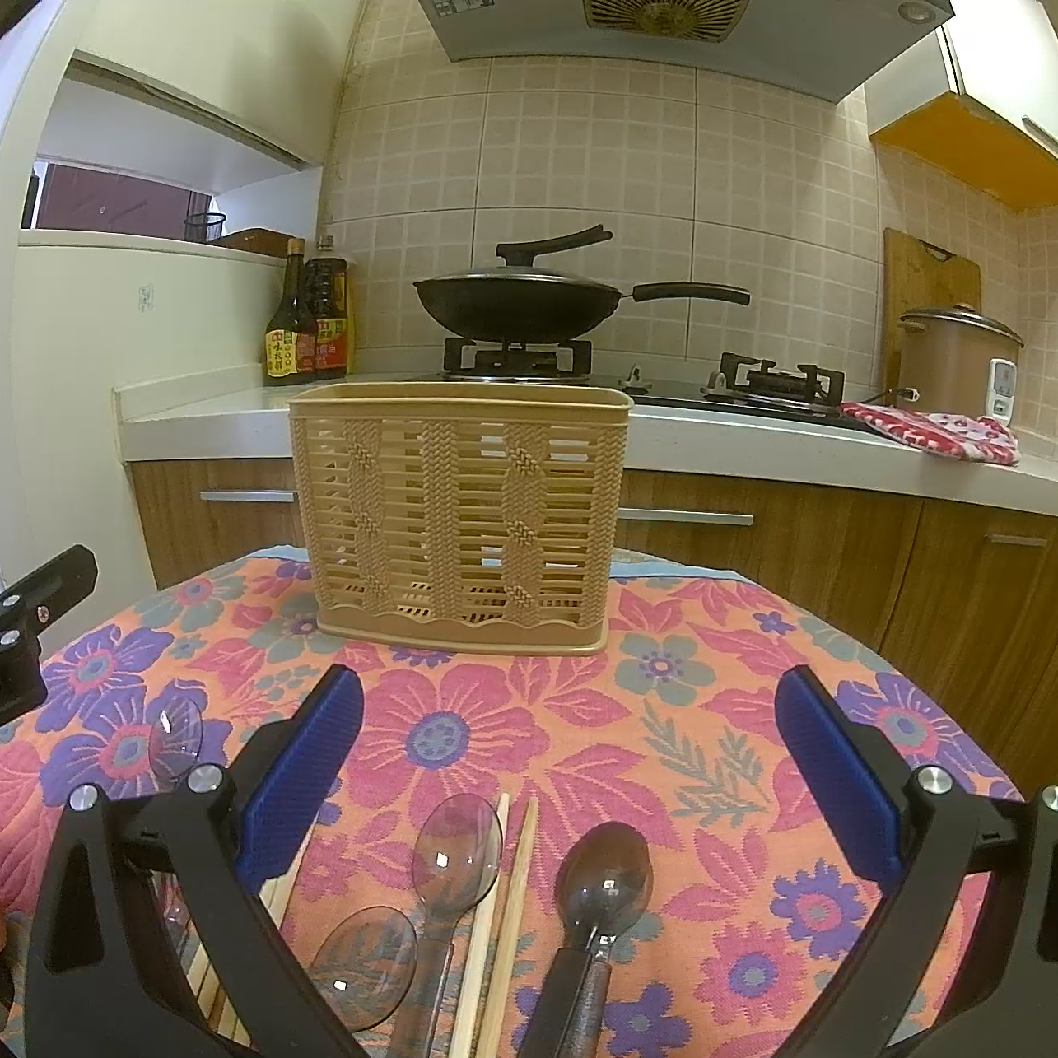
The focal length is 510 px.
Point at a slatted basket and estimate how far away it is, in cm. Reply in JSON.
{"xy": [461, 528], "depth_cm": 26.0}
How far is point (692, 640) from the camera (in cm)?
31.1
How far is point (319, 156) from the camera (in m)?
0.78
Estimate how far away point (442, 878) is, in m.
0.15
